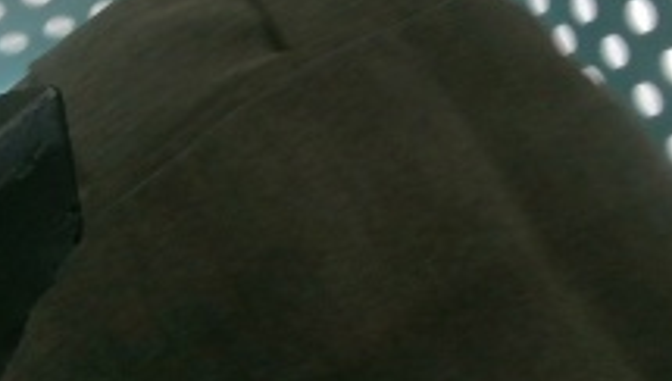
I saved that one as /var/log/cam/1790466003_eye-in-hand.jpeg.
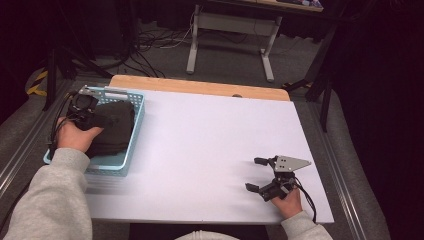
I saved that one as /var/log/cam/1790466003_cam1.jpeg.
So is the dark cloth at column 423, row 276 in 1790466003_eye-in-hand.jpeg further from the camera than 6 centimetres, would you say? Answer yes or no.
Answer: yes
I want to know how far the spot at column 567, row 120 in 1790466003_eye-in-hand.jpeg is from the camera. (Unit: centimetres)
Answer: That's 14.7 centimetres.
